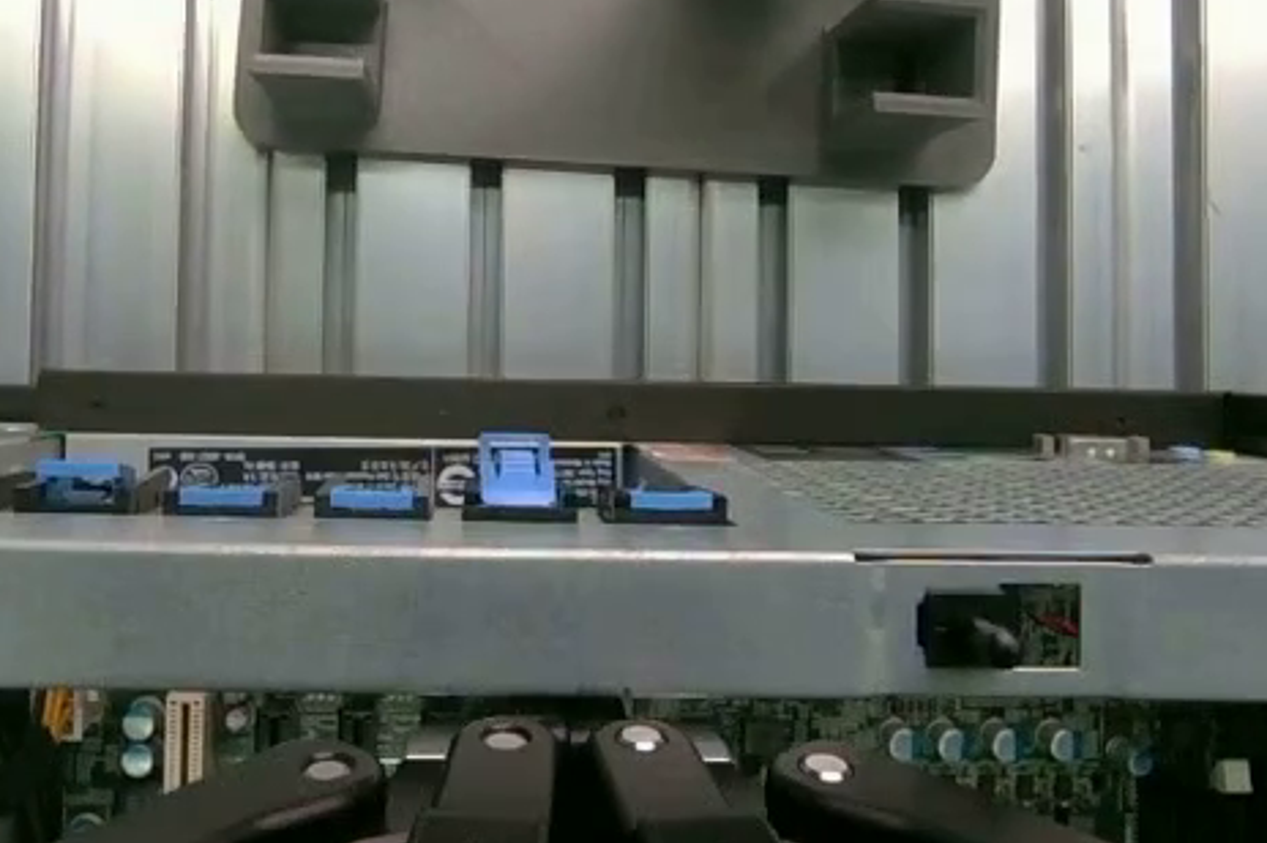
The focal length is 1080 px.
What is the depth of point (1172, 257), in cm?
30.2
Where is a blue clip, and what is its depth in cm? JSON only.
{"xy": [520, 481], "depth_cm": 15.5}
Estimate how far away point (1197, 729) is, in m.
0.272
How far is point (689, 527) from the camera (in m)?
0.142
